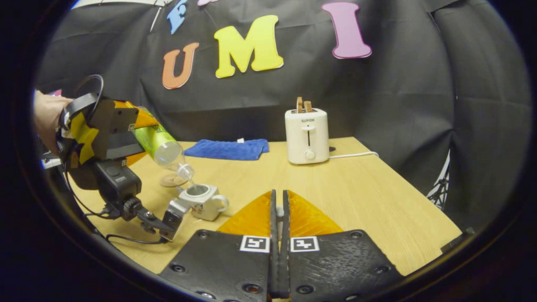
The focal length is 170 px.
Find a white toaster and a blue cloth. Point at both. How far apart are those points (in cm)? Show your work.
White toaster: pixel (307, 134), depth ≈ 46.9 cm
Blue cloth: pixel (244, 151), depth ≈ 63.7 cm
Gap in the image plane ≈ 22.1 cm
Depth gap = 63.7 - 46.9 = 16.8 cm
Total distance = √(gap in the image plane² + depth gap²) = √(22.1² + 16.8²) = 27.8 cm
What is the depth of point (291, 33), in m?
0.642
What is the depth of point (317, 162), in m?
0.496
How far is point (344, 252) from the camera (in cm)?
5.5
